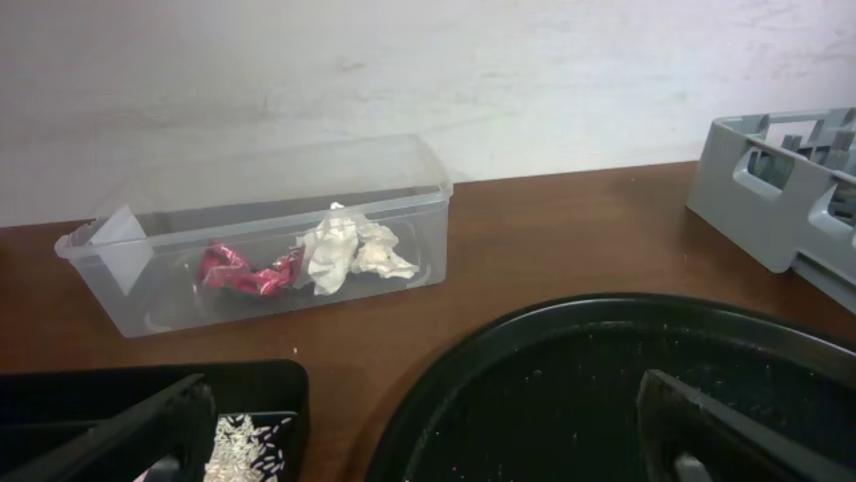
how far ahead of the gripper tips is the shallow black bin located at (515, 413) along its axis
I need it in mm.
Approx. 137 millimeters.
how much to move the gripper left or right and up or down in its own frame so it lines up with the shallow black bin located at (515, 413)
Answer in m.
Go 0.057 meters right and 0.155 meters down.
